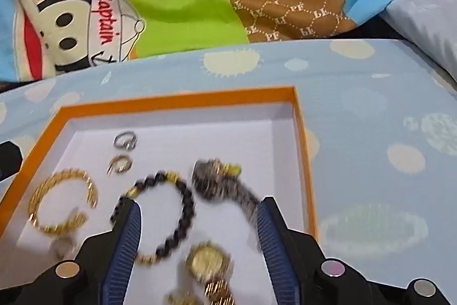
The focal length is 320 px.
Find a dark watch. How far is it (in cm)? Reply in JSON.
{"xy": [218, 183], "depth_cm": 20.3}
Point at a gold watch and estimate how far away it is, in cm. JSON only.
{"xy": [210, 265], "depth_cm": 15.8}
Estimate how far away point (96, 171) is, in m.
0.248
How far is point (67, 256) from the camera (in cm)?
18.8
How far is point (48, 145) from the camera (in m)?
0.258
